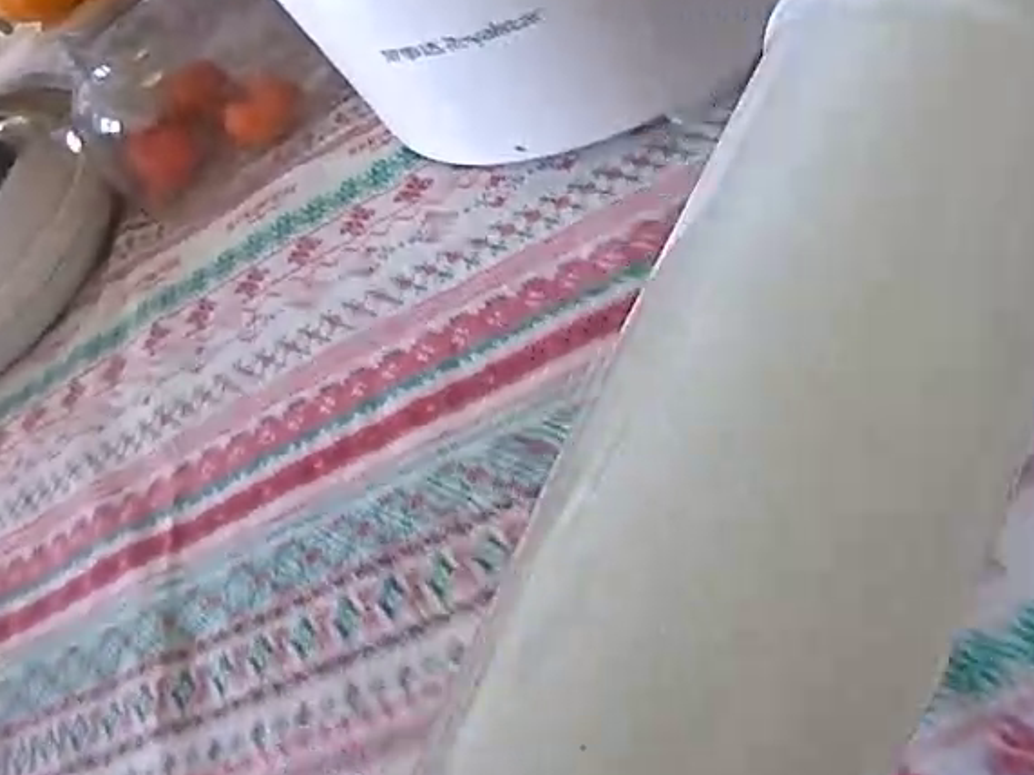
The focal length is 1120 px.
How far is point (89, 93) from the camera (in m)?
0.467
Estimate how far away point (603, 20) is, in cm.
34.1
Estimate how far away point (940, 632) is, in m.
0.109
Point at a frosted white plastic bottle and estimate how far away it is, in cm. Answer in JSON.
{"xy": [745, 569], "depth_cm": 10.2}
